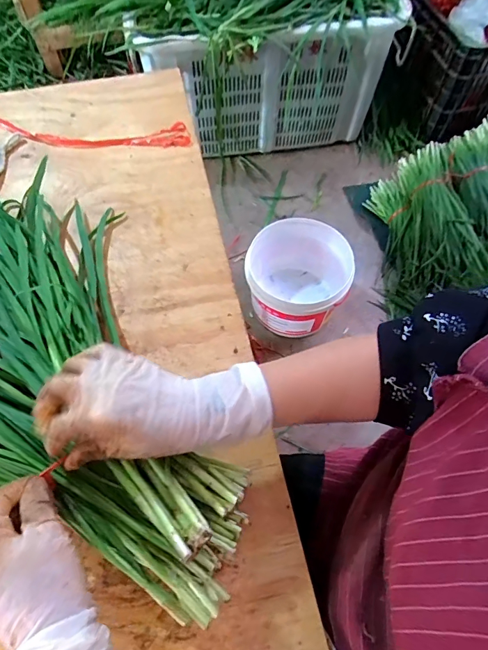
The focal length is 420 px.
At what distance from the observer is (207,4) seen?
3.543 feet

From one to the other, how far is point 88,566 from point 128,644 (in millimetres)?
72

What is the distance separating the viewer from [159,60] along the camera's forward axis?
1.059 m

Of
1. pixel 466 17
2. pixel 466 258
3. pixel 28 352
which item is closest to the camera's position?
pixel 28 352

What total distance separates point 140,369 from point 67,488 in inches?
4.34

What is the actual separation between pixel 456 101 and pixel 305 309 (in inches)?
38.37

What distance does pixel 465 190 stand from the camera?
3.533 ft

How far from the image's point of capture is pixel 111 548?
31.3 centimetres

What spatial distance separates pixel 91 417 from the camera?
275 millimetres

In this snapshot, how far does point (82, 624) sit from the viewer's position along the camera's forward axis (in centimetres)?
22.5

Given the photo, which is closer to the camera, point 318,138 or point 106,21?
point 106,21

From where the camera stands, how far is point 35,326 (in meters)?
0.403

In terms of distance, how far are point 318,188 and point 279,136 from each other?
0.665 ft

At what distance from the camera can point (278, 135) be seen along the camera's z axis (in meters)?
1.334

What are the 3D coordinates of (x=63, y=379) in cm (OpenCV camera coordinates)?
(-12.7, 3.9, 29.2)

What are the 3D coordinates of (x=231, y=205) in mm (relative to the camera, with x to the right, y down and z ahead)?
(-37, -354, 1273)

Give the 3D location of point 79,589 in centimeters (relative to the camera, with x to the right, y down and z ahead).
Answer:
(-9.6, 15.5, 23.6)

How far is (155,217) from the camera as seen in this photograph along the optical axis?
547 mm

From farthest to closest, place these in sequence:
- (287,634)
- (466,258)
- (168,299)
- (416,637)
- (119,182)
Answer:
(466,258), (119,182), (168,299), (287,634), (416,637)

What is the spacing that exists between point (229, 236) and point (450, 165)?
0.626 m

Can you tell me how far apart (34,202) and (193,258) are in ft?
0.756

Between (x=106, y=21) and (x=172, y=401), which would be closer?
(x=172, y=401)

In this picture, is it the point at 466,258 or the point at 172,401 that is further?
the point at 466,258
